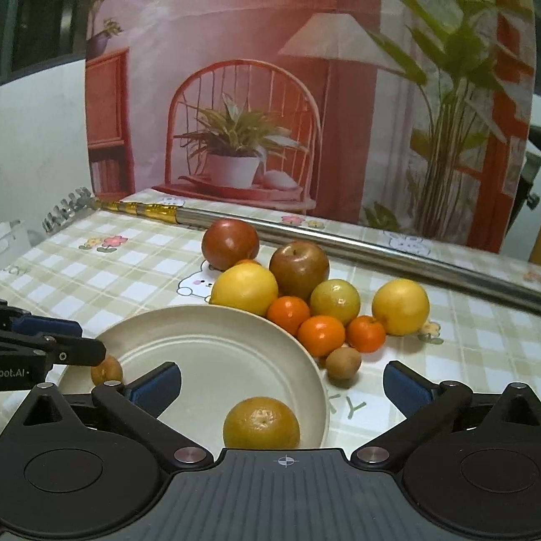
Q1. check: width of the kiwi < 1.8 centimetres?
A1. No.

Q2. If I'm looking through this camera, how far away is the kiwi in cm?
A2. 24.5 centimetres.

Q3. Depth estimate for the long metal pole, please. Answer in cm.
A3. 40.8 centimetres.

Q4. Which is closer: the orange, the checked tabletop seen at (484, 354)?
A4. The orange.

Q5. What's the distance from my viewpoint to the cream plate in cm?
A5. 26.9 centimetres.

